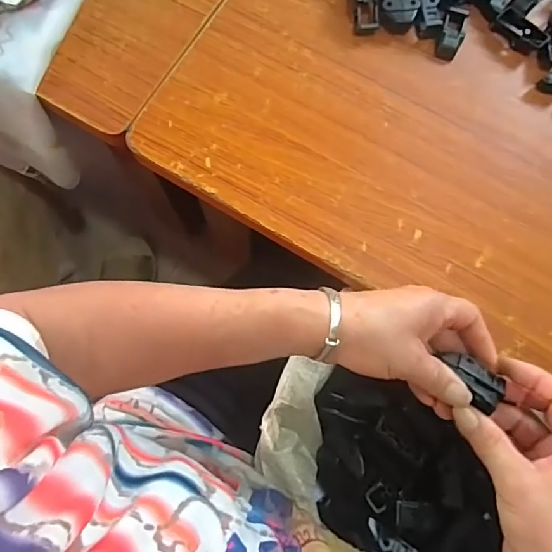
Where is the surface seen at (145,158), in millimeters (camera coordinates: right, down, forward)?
(-121, -109, 437)

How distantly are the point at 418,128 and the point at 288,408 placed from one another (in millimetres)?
283

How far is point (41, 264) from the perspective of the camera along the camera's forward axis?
0.775 m

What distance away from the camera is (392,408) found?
18.35 inches

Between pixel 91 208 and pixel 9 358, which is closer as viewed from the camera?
pixel 9 358

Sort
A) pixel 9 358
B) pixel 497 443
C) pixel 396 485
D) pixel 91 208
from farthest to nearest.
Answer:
1. pixel 91 208
2. pixel 396 485
3. pixel 497 443
4. pixel 9 358

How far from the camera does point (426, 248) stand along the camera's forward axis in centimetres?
43.9

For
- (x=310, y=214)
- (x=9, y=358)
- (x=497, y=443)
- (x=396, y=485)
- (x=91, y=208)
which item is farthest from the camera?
(x=91, y=208)

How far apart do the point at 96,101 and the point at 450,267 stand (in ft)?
1.175

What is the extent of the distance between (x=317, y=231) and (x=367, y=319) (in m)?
0.122

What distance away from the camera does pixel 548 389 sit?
35.9 cm

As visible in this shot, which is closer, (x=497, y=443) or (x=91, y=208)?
(x=497, y=443)

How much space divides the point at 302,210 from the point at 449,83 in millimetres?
198

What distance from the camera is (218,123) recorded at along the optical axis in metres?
0.447

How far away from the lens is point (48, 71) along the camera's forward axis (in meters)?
0.445

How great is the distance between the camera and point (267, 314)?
13.40 inches

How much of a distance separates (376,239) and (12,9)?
420mm

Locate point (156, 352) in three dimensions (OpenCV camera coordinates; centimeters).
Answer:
(-8.1, 4.9, 33.8)

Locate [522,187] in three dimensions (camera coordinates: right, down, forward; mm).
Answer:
(225, -84, 452)

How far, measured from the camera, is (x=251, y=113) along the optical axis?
449 millimetres

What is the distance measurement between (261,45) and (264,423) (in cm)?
36.0

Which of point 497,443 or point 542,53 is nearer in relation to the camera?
point 497,443

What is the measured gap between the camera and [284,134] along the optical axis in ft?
1.468
